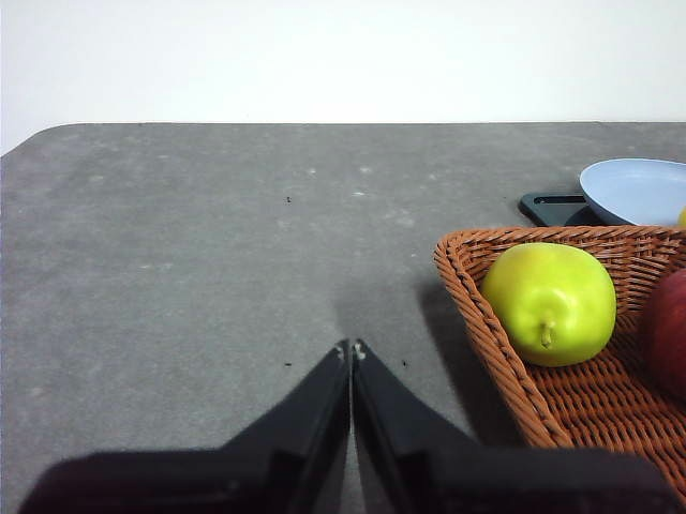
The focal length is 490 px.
(1) What is the depth value of the basket at pixel x=482, y=311? Reply in plain English.
Solution: 251 mm or so.
(2) Are the camera and pixel x=271, y=386 separated by more than 500 mm? Yes or no?
Solution: no
(3) Find the difference in distance from the camera, pixel x=668, y=63 versus pixel x=133, y=417. Reply in plain English.
Solution: 519 mm behind.
